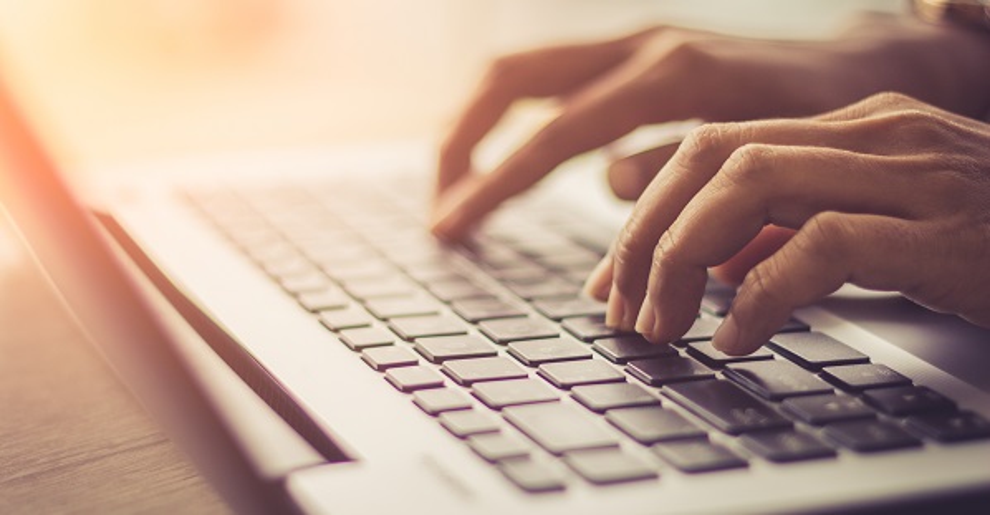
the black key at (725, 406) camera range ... 40.1cm
